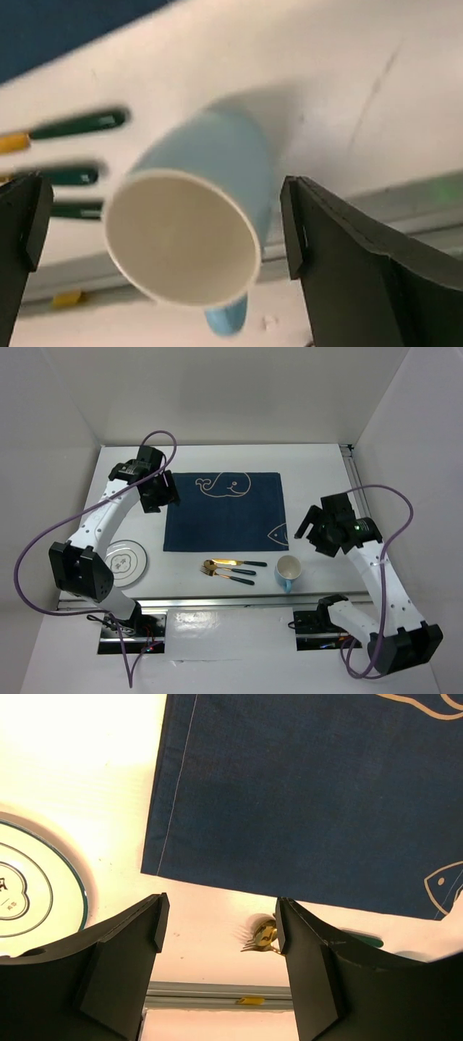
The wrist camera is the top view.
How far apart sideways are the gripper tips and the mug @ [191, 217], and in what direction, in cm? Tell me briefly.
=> The lateral move that lines the hand up with the mug @ [191, 217] is 1.0 centimetres right.
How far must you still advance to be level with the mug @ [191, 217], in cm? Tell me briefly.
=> For the fingertips to be even with the mug @ [191, 217], the arm must advance 5.7 centimetres.
